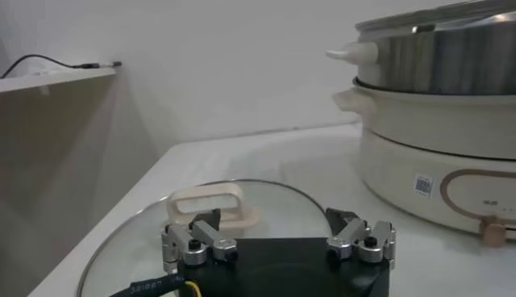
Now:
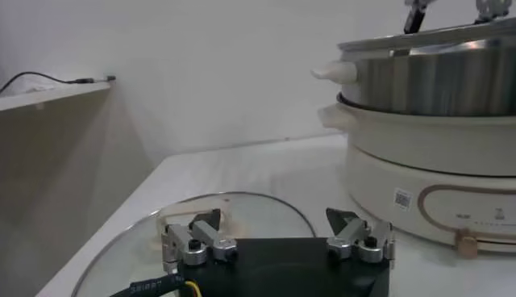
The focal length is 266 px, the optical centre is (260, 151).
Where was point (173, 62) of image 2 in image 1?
[180, 48]
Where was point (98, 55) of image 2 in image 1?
[104, 40]
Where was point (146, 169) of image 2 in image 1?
[152, 158]
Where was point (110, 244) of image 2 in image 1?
[119, 229]
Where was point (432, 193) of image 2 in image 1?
[456, 178]
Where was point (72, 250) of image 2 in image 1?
[78, 238]
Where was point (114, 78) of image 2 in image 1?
[120, 64]
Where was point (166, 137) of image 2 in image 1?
[172, 125]
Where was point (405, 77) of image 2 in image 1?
[433, 54]
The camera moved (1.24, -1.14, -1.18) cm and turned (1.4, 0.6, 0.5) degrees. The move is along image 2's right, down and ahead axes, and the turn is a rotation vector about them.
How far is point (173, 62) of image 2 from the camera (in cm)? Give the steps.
In image 1: (180, 48)
Lens distortion: small
With the camera's turn undone = (180, 48) rotated by (-1.4, -0.6, -0.5) degrees = (177, 56)
Disparity in y = 56 - 62 = -6 px, too small to triangulate
Depth by eye ≈ 63.0 cm
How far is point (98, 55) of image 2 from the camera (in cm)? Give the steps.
In image 1: (104, 40)
Lens distortion: small
With the camera's turn undone = (104, 40) rotated by (-1.4, -0.6, -0.5) degrees = (101, 48)
Disparity in y = 48 - 55 = -7 px, too small to triangulate
Depth by eye ≈ 62.7 cm
